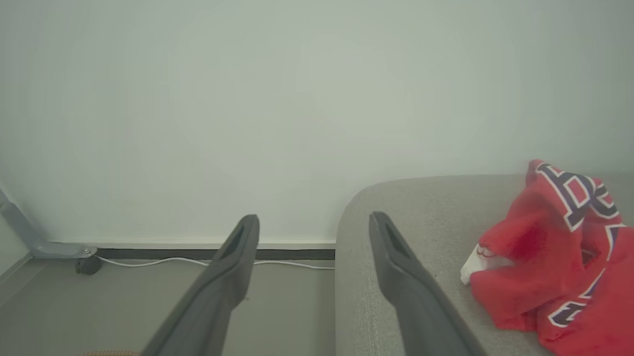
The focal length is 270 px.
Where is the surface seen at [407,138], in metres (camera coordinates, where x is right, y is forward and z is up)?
(0.204, 0.635, 0.089)

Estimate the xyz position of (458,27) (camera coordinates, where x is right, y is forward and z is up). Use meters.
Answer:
(0.259, 0.519, 0.277)

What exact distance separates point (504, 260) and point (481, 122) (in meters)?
0.450

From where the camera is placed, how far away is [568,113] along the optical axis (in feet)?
1.925

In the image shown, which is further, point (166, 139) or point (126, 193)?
point (126, 193)

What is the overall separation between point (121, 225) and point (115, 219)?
24 mm

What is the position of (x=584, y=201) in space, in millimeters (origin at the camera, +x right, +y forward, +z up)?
(182, 184, -16)

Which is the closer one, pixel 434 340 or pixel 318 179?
pixel 434 340

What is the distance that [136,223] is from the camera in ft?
2.616

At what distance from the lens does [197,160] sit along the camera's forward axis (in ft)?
2.244

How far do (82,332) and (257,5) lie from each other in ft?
2.838

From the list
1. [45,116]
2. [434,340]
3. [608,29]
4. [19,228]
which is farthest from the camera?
[19,228]

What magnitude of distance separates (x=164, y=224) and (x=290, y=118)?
510 millimetres

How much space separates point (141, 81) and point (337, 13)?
435mm

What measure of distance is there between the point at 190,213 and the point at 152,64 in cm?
39.5

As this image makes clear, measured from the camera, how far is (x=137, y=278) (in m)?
0.786

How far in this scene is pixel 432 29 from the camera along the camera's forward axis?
523 millimetres

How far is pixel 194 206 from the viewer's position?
757mm

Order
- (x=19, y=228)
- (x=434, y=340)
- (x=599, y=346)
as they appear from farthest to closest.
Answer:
1. (x=19, y=228)
2. (x=599, y=346)
3. (x=434, y=340)

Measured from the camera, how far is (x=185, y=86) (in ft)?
1.944

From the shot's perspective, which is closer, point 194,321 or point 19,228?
point 194,321

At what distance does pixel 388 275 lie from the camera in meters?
0.084

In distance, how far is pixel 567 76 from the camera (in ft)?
1.804
